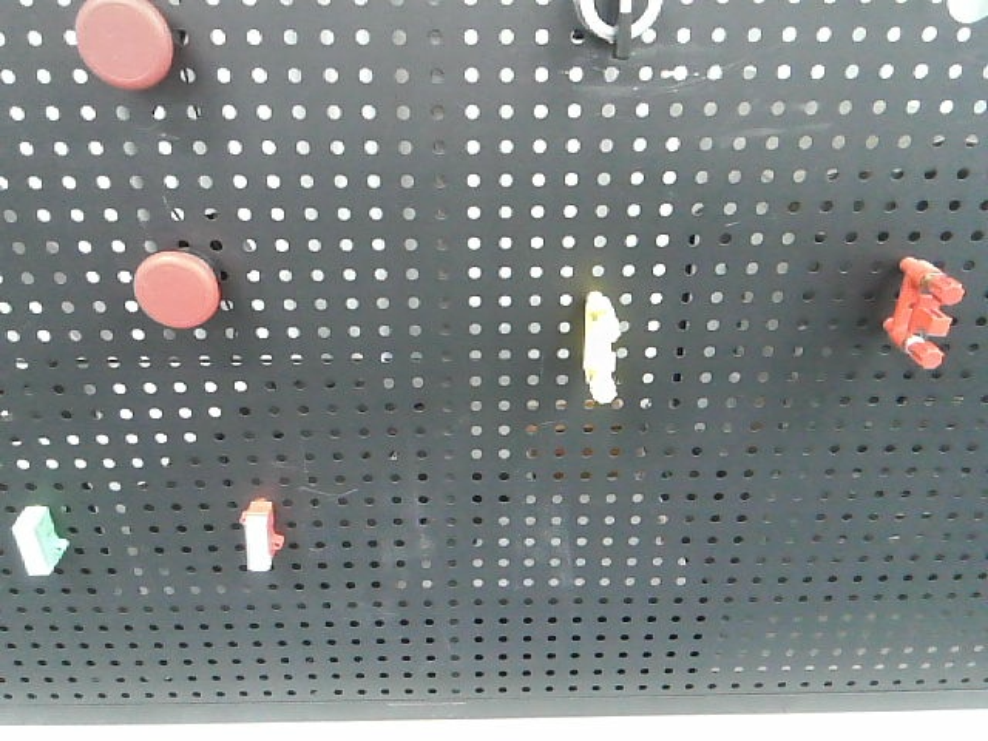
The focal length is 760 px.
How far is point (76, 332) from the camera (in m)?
0.393
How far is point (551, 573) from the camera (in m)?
0.473
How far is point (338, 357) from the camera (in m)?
0.405
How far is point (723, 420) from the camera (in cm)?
43.0
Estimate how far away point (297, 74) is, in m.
0.343
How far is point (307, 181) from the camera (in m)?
0.362
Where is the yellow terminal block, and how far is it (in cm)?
(599, 358), 36.7 cm
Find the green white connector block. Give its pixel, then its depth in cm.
(40, 544), 43.2 cm
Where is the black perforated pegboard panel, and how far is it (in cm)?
(355, 354), 40.4 cm
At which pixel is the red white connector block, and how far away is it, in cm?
(263, 539), 43.7 cm
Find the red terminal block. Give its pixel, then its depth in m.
(920, 315), 0.372 m
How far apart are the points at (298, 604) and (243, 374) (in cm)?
16.4
